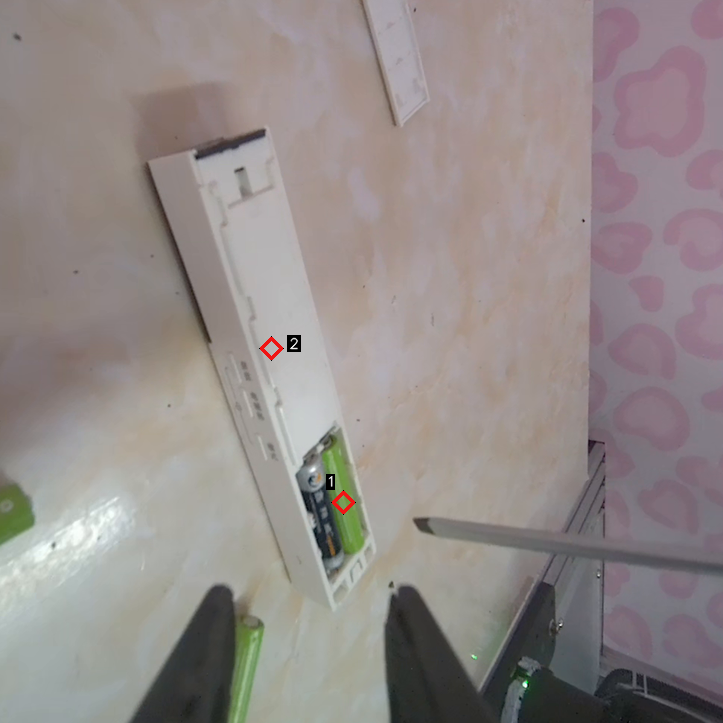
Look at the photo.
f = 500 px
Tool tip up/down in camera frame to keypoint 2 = up
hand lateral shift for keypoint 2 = left by 1 centimetre
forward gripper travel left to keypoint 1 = 7 centimetres
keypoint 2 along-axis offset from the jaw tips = 7 centimetres
